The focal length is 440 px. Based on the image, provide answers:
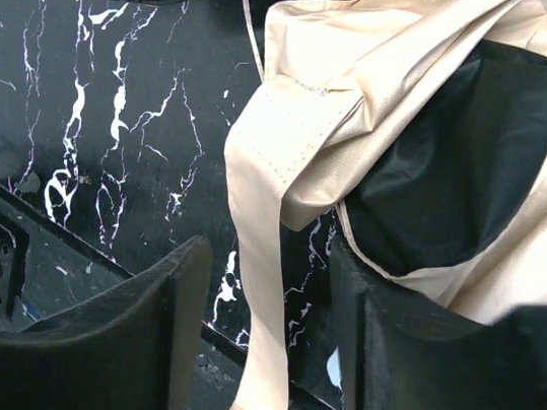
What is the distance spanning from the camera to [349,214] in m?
0.12

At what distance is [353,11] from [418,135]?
0.135ft

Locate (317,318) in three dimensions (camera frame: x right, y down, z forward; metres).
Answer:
(0.020, 0.050, 0.195)

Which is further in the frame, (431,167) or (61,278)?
(61,278)

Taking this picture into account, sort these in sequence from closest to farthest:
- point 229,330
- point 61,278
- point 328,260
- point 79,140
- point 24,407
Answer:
point 24,407
point 328,260
point 229,330
point 79,140
point 61,278

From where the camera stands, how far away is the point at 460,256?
0.10 meters

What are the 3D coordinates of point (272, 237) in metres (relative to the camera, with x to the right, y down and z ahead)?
(0.000, 0.010, 0.136)

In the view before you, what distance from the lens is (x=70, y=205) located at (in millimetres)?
271

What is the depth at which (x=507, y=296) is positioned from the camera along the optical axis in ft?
0.36

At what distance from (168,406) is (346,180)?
69 millimetres

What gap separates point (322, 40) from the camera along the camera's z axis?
0.396 feet

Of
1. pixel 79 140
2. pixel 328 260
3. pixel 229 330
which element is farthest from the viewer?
pixel 79 140

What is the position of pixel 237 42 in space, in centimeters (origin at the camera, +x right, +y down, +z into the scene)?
(-1.6, -7.3, 19.7)

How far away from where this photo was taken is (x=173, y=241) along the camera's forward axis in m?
0.23

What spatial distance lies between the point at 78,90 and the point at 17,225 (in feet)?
0.37

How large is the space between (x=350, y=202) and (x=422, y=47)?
1.77 inches

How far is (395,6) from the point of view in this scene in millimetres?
123

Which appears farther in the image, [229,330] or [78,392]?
[229,330]

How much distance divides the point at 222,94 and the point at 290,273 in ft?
0.29

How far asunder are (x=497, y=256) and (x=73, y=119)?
237 mm

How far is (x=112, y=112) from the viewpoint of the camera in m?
0.24

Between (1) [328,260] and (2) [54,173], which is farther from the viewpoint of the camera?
(2) [54,173]

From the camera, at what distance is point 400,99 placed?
4.50 inches
